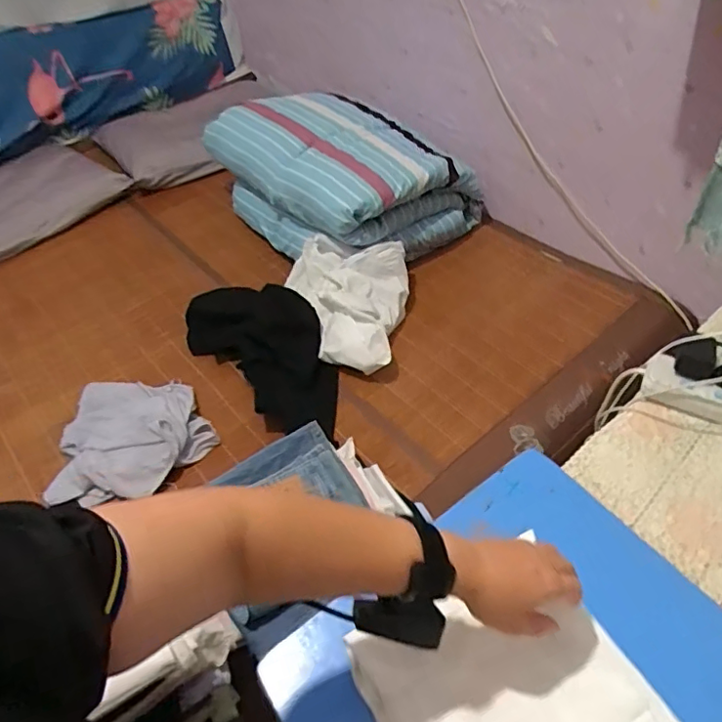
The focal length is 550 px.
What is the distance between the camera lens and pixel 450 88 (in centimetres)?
144.8

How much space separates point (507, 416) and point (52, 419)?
3.203 ft

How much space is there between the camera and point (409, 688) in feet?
1.628

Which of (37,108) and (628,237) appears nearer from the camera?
(628,237)

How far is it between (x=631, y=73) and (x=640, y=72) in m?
0.018

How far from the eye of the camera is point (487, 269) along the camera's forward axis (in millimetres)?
1532

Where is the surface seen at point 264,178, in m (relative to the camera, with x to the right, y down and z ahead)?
(-0.242, -0.459, 1.371)

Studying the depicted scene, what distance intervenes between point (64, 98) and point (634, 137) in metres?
1.786

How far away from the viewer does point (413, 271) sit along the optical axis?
4.852 ft

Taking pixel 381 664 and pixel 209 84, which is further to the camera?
pixel 209 84

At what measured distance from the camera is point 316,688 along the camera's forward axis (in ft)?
1.719

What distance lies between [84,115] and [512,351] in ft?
5.579

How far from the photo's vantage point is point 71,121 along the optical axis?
6.321 feet

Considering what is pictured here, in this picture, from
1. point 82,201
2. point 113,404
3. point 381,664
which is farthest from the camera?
point 82,201

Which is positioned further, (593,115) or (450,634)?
(593,115)

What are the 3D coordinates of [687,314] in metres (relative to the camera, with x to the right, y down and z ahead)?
(0.769, -0.111, 1.265)

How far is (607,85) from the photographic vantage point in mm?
1179

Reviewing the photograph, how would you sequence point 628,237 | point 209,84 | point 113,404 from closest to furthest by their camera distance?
point 113,404
point 628,237
point 209,84

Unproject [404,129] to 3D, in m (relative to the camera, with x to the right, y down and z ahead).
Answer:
(0.121, -0.636, 1.485)

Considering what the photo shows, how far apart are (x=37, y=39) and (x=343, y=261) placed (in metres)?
1.380

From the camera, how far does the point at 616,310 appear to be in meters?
1.316

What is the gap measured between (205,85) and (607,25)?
154.2cm

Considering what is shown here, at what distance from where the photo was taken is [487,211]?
1.560 metres
